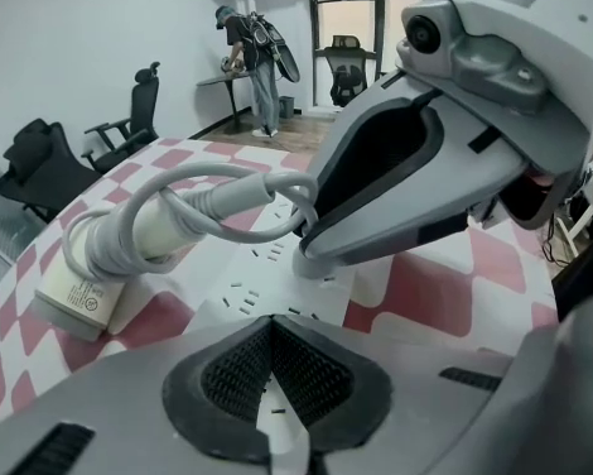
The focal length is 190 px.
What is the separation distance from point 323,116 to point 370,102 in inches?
123.85

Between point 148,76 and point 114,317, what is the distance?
210.9 cm

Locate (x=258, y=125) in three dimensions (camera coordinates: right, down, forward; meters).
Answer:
(-0.542, -1.666, 2.493)

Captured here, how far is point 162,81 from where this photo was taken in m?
1.409

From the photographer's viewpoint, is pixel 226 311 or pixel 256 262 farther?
pixel 256 262

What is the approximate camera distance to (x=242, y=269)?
0.472ft

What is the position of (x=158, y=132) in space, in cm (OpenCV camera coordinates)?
(-161.6, -124.9, 168.3)

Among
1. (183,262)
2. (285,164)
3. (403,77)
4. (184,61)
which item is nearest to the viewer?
(403,77)

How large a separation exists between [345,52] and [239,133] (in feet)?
5.630

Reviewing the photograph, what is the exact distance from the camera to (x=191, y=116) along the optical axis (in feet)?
6.619

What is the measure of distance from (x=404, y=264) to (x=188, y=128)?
2875 millimetres

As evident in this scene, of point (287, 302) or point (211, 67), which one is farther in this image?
point (211, 67)

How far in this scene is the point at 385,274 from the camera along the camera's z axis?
17.0 centimetres

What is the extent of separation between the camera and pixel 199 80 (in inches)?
72.42

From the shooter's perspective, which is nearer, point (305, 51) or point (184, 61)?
point (184, 61)

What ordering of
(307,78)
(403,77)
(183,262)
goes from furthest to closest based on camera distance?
(307,78), (183,262), (403,77)

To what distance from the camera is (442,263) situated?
7.00 inches

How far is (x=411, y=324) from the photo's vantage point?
144mm

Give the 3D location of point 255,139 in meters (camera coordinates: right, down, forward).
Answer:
(-0.501, -1.246, 2.175)

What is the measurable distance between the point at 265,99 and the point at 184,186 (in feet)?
7.341

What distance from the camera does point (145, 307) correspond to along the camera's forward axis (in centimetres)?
13.4

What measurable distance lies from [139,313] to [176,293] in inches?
1.61

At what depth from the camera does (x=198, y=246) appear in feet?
0.574
